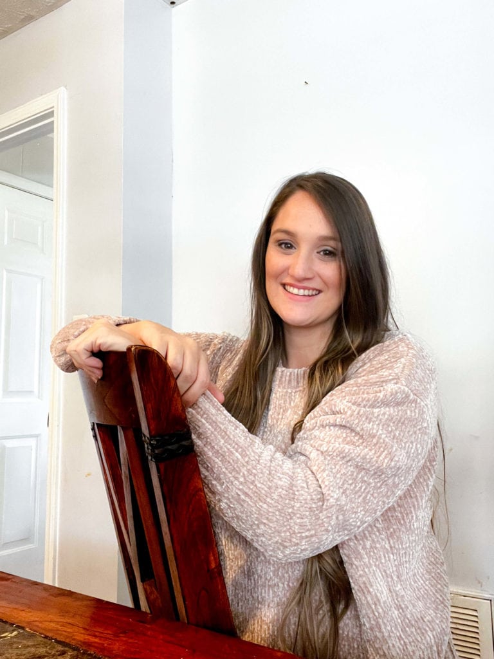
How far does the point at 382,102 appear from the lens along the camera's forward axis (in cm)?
172

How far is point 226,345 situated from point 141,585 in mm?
667

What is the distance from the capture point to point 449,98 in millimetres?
1611

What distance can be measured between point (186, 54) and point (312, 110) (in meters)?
0.63

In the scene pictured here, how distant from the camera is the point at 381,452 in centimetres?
81

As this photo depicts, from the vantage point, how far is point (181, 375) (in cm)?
77

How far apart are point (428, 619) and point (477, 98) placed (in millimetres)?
1294

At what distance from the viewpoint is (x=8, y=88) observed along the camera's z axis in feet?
7.75

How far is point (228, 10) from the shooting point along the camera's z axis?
2.08 meters

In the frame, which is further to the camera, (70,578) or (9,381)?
(9,381)

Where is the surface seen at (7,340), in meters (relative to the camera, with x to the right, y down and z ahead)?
(-1.26, 0.06, 3.07)

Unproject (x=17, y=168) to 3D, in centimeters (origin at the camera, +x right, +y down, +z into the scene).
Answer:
(-127, -89, 323)

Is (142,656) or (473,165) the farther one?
(473,165)

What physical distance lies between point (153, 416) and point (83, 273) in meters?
1.53

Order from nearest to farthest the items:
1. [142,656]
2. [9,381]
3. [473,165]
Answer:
[142,656]
[473,165]
[9,381]

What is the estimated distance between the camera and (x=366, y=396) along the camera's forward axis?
861 mm

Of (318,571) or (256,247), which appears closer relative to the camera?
(318,571)

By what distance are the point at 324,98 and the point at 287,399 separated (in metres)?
1.13

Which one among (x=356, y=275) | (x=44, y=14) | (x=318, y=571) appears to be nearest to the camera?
(x=318, y=571)

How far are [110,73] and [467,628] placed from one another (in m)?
2.01

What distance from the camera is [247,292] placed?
194cm

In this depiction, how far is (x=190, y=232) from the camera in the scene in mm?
2104

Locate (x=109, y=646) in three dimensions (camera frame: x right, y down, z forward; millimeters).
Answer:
(-132, 304, 561)
